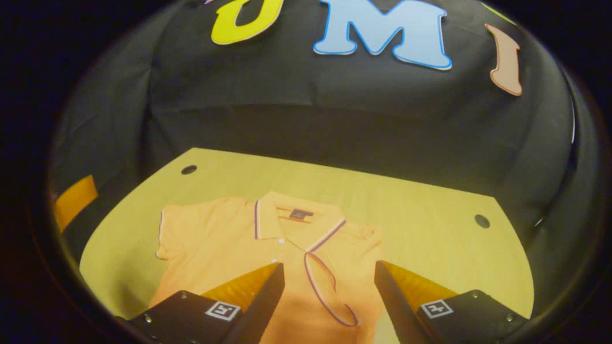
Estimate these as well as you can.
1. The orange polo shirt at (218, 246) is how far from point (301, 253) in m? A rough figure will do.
approx. 0.14 m
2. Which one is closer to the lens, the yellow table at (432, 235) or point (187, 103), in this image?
the yellow table at (432, 235)
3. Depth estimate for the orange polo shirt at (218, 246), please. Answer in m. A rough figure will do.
approx. 0.27 m
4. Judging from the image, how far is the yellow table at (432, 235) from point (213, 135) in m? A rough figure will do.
approx. 0.73 m
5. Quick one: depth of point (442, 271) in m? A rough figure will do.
approx. 0.21 m
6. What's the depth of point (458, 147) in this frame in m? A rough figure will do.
approx. 0.37 m
